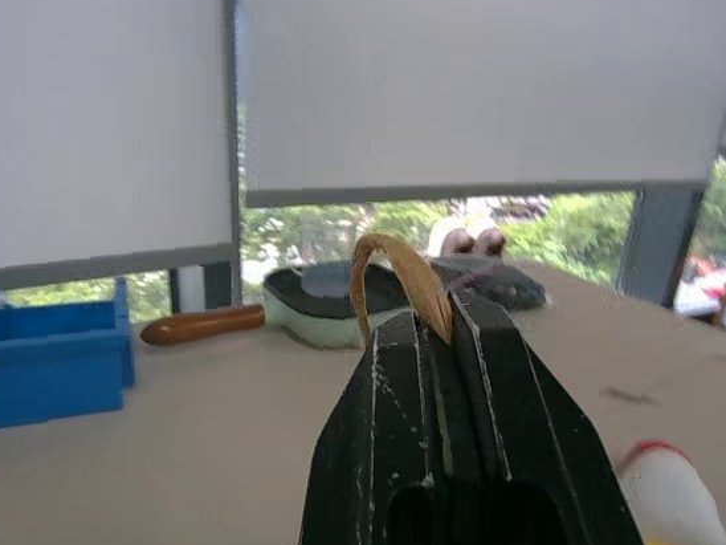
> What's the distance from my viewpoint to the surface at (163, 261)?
Looks like 0.737 m.
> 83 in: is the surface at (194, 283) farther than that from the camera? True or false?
false
